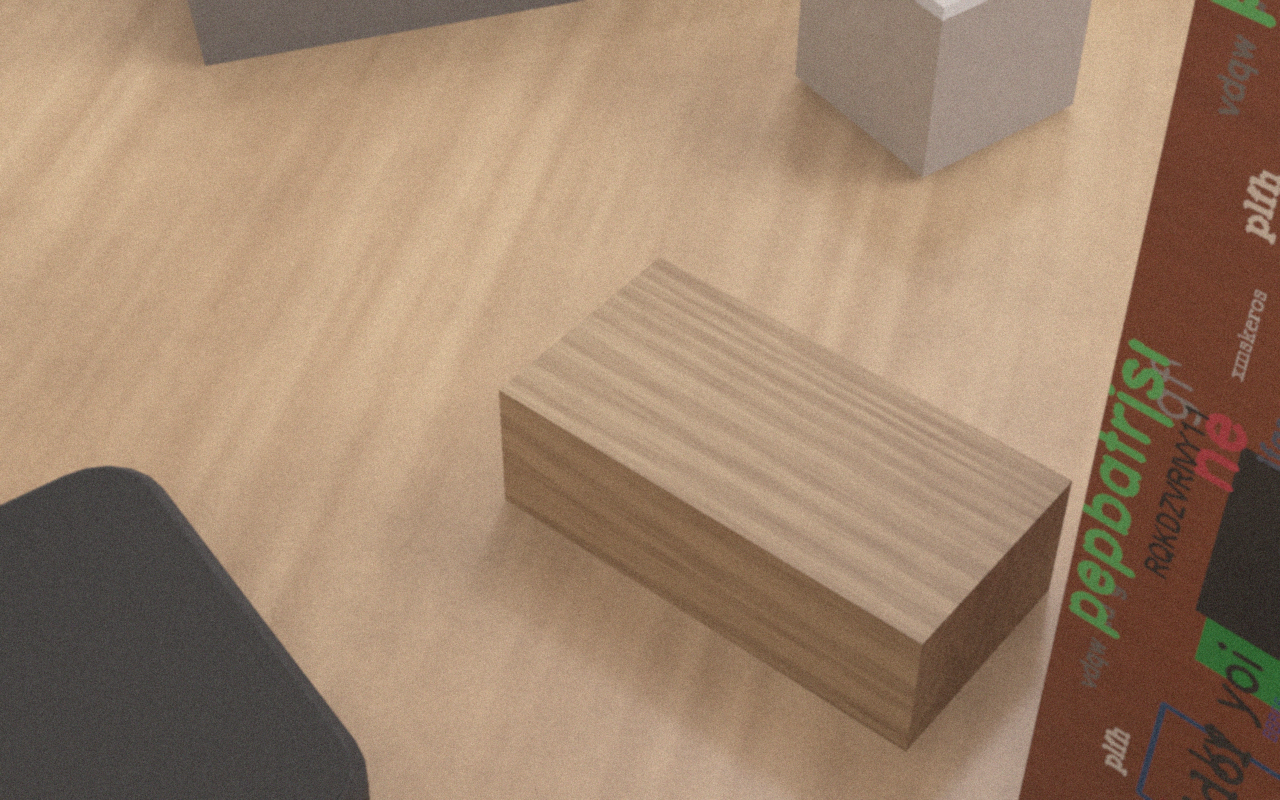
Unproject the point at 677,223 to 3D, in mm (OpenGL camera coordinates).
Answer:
(6, 28, -348)

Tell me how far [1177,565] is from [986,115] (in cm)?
14.5

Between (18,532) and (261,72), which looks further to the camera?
(261,72)

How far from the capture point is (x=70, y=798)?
26.2 centimetres

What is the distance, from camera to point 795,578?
271mm

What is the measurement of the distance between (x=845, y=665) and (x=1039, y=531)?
0.030 meters

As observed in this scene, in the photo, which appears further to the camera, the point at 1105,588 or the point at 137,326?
the point at 137,326

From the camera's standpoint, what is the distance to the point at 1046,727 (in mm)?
254

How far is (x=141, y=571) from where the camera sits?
287 mm

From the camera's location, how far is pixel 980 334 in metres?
0.330

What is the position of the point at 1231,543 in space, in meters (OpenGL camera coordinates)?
(0.058, -0.014, -0.217)

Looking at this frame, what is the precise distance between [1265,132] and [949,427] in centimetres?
10.5

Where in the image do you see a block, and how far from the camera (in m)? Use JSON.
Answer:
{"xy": [783, 496], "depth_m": 0.278}

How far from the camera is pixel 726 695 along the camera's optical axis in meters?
0.283

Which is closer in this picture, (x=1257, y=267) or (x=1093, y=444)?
(x=1257, y=267)

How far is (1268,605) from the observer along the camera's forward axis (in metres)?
0.218

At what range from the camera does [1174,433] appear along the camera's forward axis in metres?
0.214

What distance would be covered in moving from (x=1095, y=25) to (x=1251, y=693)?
186 mm
